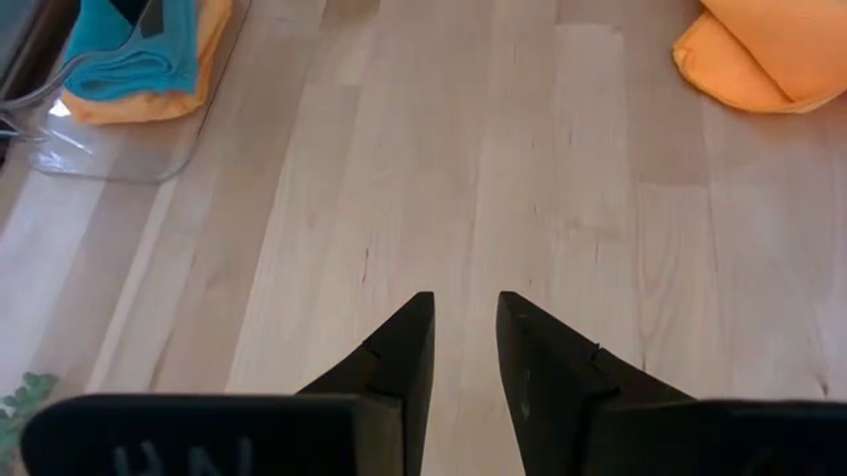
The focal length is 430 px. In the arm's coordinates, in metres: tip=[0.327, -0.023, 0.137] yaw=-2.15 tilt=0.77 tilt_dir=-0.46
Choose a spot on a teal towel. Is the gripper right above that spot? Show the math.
Teal towel: at (156, 66)
Going straight down, the gripper lands at: (476, 377)
Gap right in the picture: about -0.215 m
Gap up in the picture: about 0.207 m
Picture right, in the arm's axes = (cos(yaw), sin(yaw)) = (cos(-2.15), sin(-2.15)) = (-0.547, -0.837)
Picture up, in the arm's axes = (-sin(yaw), cos(yaw)) = (0.837, -0.547)
Move = gap right * picture right + gap up * picture up = -0.215 * (-0.547, -0.837) + 0.207 * (0.837, -0.547) = (0.291, 0.067) m
New position = tip + move = (0.327, -0.023) + (0.291, 0.067) = (0.618, 0.044) m
Distance to move = sqrt(0.291^2 + 0.067^2) = 0.299 m
Lined up (within 0.02 m)? 0.299 >= 0.02, so no
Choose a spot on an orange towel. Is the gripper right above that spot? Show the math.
Orange towel: at (760, 52)
Going straight down, the gripper lands at: (476, 377)
Gap right in the picture: about 0.189 m
Gap up in the picture: about 0.192 m
Picture right, in the arm's axes = (cos(yaw), sin(yaw)) = (cos(-2.15), sin(-2.15)) = (-0.547, -0.837)
Picture up, in the arm's axes = (-sin(yaw), cos(yaw)) = (0.837, -0.547)
Move = gap right * picture right + gap up * picture up = 0.189 * (-0.547, -0.837) + 0.192 * (0.837, -0.547) = (0.057, -0.263) m
New position = tip + move = (0.327, -0.023) + (0.057, -0.263) = (0.384, -0.286) m
Distance to move = sqrt(0.057^2 + (-0.263)^2) = 0.269 m
Lined up (within 0.02 m)? 0.269 >= 0.02, so no
